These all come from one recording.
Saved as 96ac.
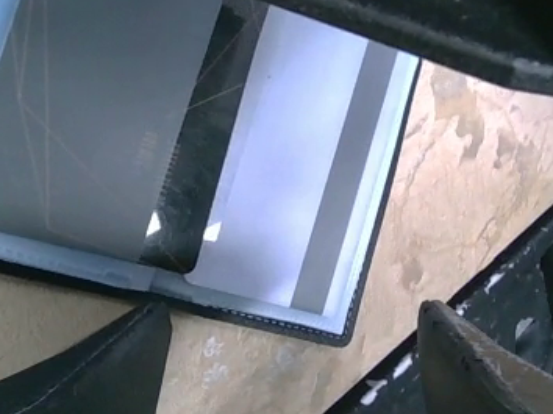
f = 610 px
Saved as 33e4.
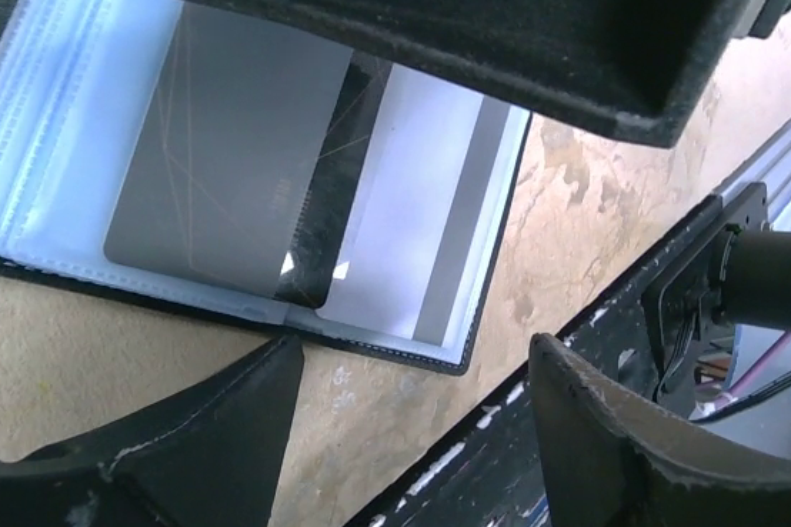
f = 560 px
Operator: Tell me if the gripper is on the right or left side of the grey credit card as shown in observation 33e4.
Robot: right
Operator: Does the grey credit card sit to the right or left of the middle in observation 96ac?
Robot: left
